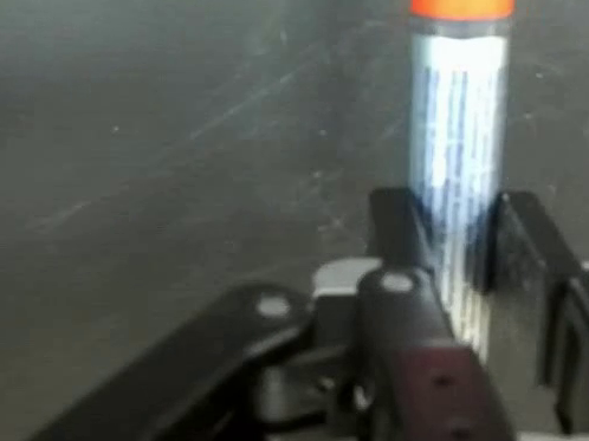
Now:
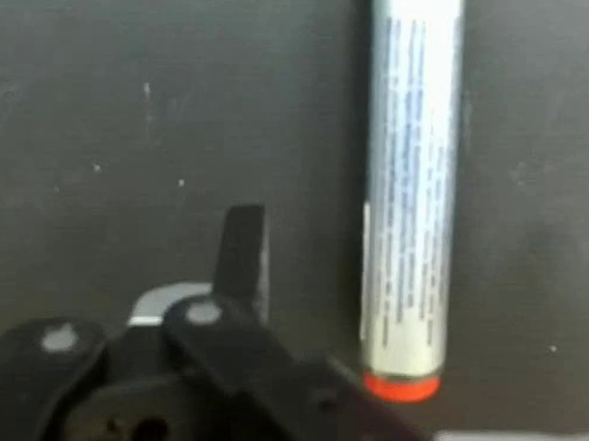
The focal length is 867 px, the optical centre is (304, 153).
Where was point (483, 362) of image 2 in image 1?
out of view
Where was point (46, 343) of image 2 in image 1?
on the gripper
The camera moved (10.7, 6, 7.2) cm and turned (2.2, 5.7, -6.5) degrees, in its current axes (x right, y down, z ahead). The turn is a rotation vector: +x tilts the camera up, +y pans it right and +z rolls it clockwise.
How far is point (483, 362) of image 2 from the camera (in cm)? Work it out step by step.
Same point in image 1: out of view, so can't triangulate
Depth ~ 20.8 cm
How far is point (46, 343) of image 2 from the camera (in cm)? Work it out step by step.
Same point in image 1: it moves with the camera, so can't triangulate
Depth ~ 11.0 cm
